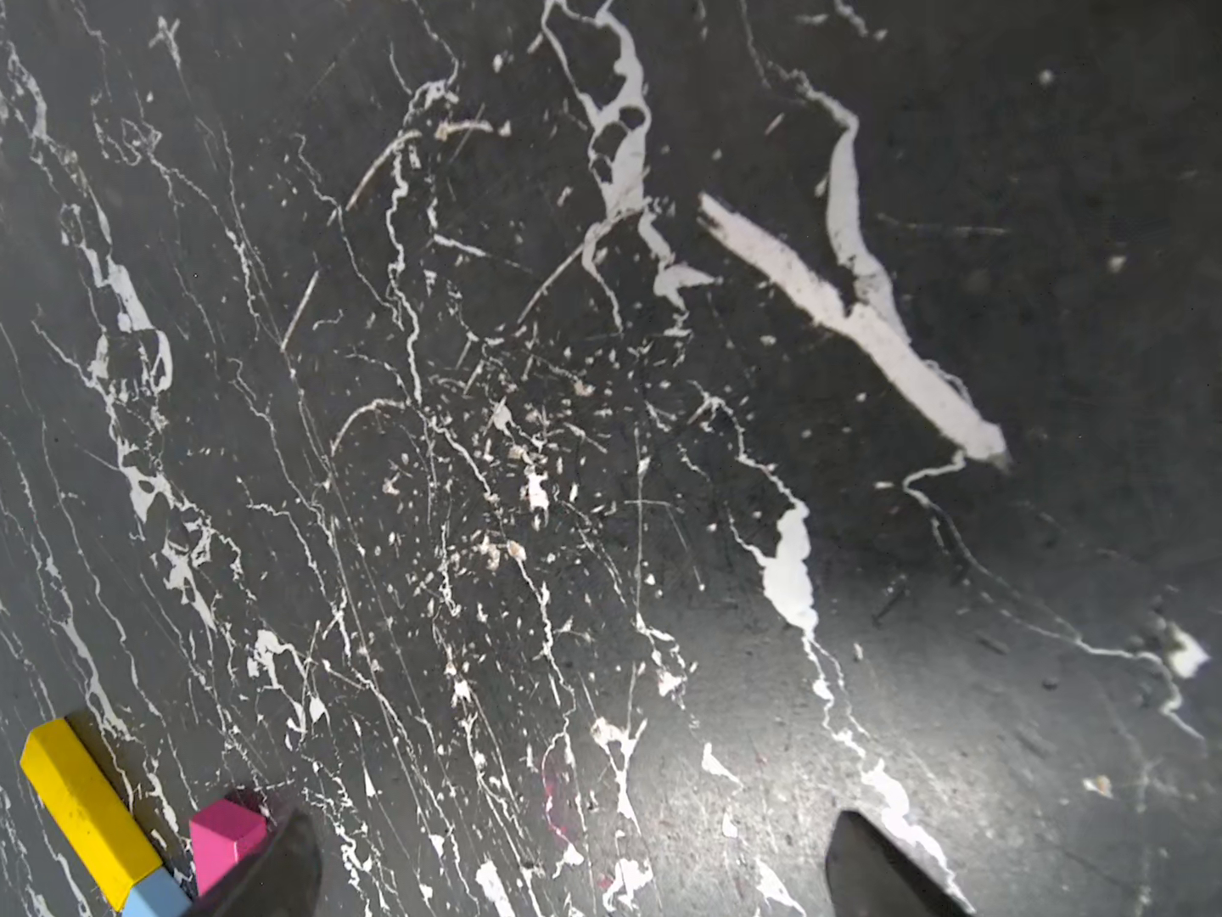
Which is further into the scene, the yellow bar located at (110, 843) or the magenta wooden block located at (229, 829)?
the yellow bar
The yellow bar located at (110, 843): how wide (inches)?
about 1.2 in
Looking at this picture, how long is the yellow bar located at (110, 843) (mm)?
about 88 mm
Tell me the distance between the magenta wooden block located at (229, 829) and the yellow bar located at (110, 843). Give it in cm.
about 9.3 cm
